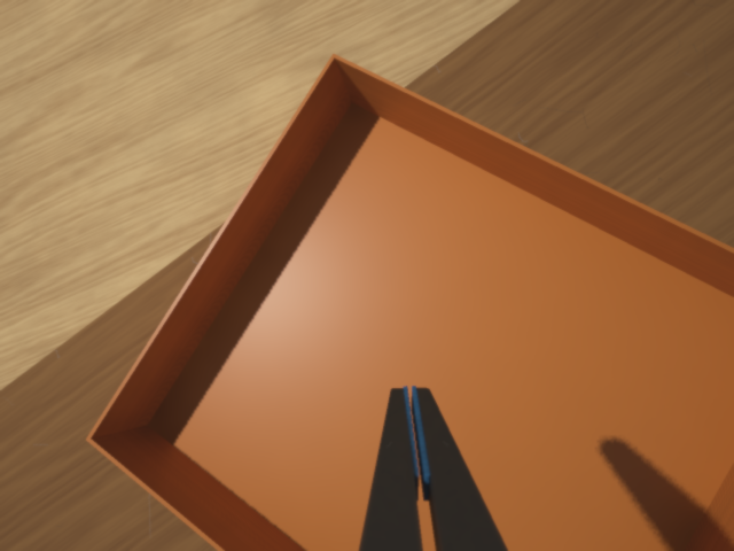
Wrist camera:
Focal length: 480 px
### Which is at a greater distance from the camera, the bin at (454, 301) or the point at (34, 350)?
The point at (34, 350) is deeper.

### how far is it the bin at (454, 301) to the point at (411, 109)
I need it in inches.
It's about 4.6 in.

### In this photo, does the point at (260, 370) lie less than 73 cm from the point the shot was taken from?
yep

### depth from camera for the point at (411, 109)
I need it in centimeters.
The point at (411, 109) sits about 27.7 cm away.

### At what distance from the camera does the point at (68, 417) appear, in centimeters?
32.2 cm from the camera.

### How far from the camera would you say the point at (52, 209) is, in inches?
About 13.9 in.

